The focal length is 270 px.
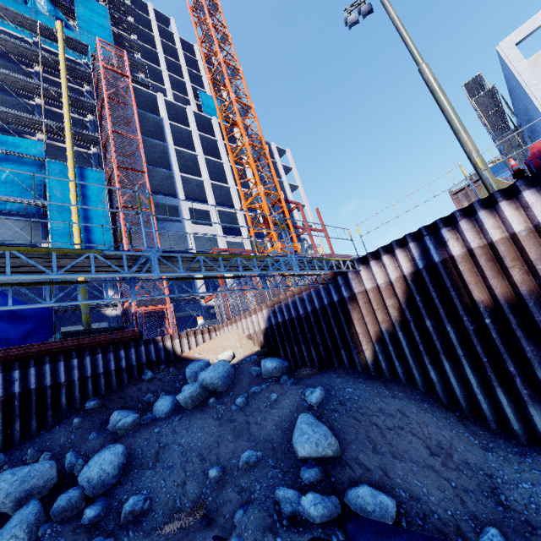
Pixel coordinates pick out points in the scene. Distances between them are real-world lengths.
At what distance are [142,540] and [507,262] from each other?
11.7 m

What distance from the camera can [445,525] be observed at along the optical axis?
5.79 m

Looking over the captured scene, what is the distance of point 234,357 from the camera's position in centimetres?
1406

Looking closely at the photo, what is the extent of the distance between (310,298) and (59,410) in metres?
12.0

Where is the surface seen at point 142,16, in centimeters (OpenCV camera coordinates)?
(-2169, -4302, 4581)

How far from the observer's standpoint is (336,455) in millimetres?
7090

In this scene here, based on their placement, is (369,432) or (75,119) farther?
(75,119)

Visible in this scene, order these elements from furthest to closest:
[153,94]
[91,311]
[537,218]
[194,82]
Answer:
[194,82] > [153,94] > [91,311] > [537,218]

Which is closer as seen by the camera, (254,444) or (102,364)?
(254,444)

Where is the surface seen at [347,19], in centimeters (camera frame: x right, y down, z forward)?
(349, -1130, 1220)

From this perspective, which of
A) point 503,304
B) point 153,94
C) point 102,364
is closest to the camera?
point 503,304

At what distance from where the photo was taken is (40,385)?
11.7 meters

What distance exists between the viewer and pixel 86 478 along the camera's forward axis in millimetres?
8305

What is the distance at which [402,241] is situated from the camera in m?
9.34

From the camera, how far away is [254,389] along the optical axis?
1083cm

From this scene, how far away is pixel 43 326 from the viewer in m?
17.1

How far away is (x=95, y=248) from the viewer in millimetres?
20891

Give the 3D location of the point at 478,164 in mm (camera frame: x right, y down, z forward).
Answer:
(6150, -3131, 7984)

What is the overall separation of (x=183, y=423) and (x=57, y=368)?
6.72 m

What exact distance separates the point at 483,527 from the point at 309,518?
12.1 feet

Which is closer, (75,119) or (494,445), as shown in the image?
(494,445)

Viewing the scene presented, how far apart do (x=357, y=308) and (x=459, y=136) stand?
6810mm

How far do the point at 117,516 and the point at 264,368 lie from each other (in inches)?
246
